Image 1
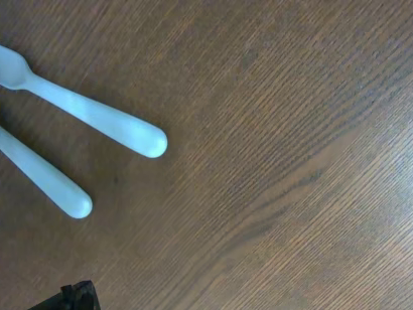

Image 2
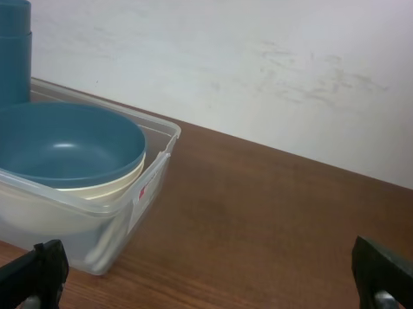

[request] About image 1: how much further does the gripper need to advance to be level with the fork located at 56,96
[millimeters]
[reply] Looks like 155 millimetres.
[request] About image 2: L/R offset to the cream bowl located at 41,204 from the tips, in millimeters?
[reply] My estimate is 129 millimetres to the left.
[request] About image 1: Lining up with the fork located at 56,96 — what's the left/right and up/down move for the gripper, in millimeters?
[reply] The offset is 138 millimetres to the left and 31 millimetres up.
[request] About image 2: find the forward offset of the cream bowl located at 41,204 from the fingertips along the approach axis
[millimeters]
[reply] 113 millimetres.
